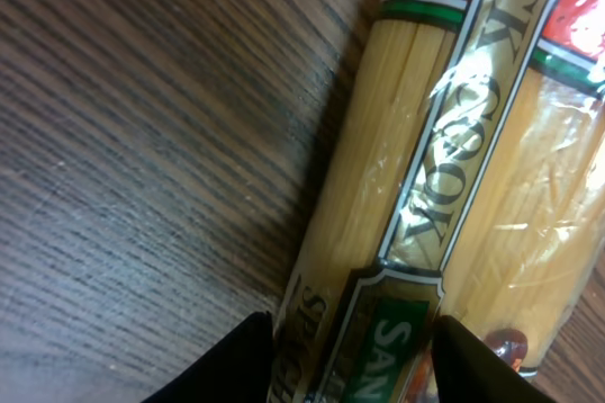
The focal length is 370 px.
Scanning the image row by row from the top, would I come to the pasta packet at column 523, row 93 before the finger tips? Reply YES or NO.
YES

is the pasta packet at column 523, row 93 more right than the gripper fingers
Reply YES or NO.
YES

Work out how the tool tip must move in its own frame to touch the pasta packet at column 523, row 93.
right 3.7 cm; up 5.9 cm; forward 1.0 cm

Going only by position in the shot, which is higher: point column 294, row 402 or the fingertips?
the fingertips

